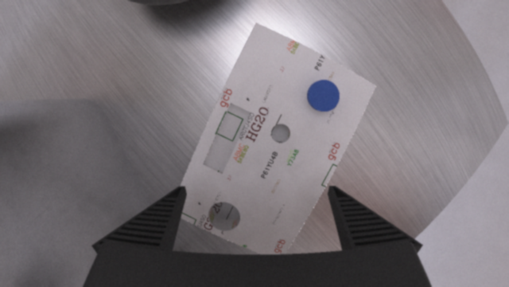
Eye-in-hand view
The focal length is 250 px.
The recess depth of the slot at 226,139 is 4 mm.
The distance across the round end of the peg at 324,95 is 20 mm.
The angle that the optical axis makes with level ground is 81°.
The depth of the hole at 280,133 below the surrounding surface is 9 mm.
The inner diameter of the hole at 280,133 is 13 mm.
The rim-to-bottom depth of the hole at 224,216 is 20 mm.
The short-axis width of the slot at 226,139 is 15 mm.
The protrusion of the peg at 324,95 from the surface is 7 mm.
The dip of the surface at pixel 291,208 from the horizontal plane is 0°.
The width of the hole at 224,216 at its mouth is 23 mm.
